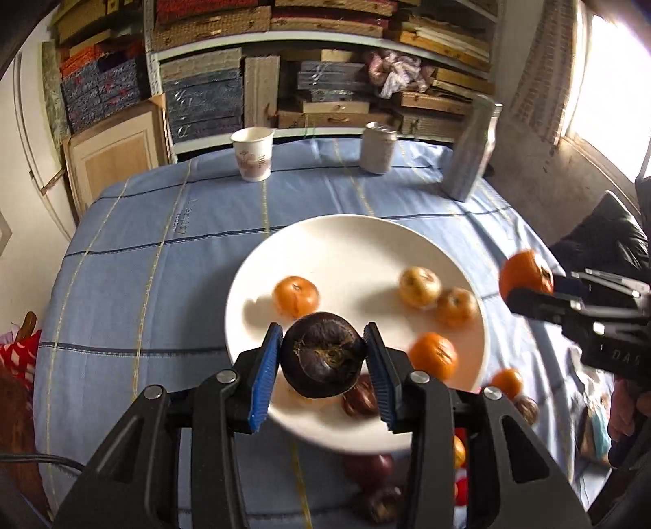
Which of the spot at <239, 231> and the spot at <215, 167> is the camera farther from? spot at <215, 167>
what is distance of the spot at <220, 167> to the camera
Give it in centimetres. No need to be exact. 43
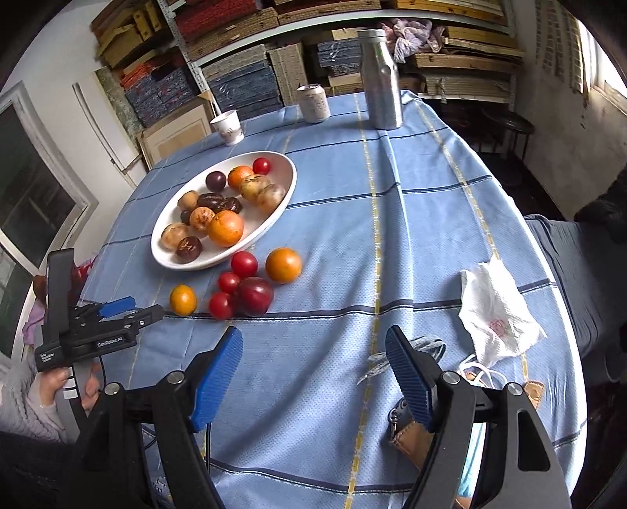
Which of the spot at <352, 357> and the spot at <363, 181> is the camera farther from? spot at <363, 181>
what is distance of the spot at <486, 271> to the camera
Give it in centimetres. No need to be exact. 19
